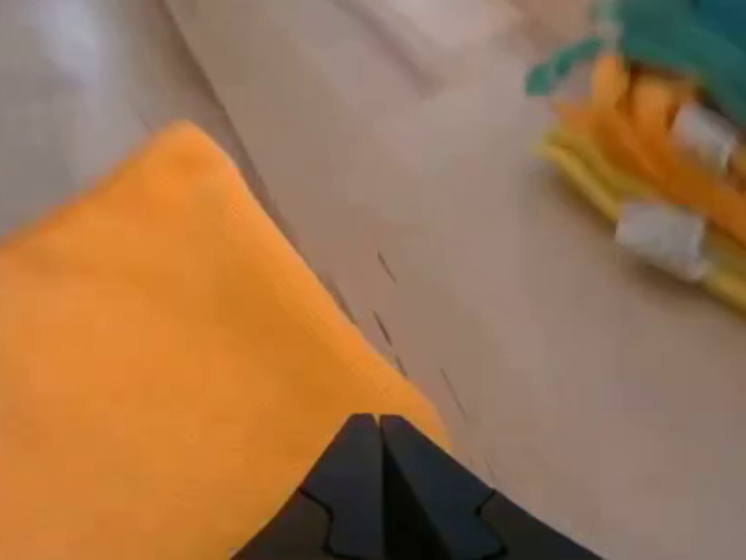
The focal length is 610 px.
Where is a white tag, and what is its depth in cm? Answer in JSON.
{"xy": [661, 229], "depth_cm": 14.9}
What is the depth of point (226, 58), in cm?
26.8
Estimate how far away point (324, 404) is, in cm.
15.1
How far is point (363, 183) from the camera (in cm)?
20.4
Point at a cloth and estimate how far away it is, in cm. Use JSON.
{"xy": [79, 408], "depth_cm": 15.8}
